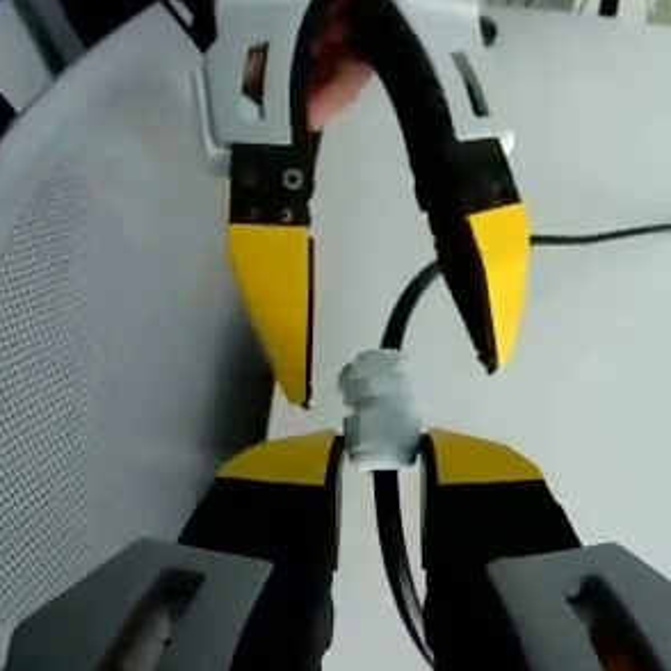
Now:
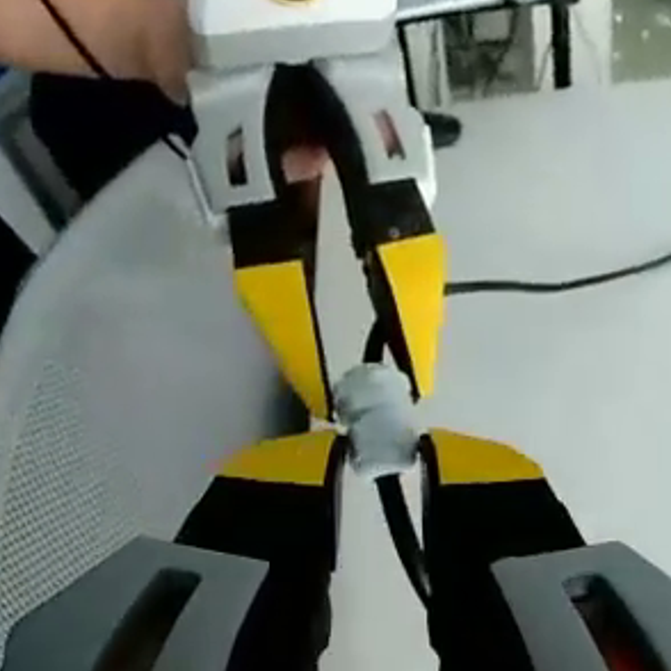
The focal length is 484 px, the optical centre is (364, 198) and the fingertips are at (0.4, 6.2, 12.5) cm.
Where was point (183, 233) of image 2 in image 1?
[175, 111]
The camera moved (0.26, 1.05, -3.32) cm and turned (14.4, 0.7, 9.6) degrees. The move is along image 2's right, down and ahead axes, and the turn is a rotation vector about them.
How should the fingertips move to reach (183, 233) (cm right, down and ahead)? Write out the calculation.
Same point in image 1: (175, 111)
Lens distortion: too large to triangulate
Depth by eye: about 33.9 cm
Right of the camera: about -13.4 cm
Down from the camera: about 2.6 cm
From the fingertips = (right, down, depth) - fingertips = (-13.4, 2.6, 33.9) - (0.4, 6.2, 12.5) = (-13.8, -3.6, 21.4) cm
Between the fingers? no
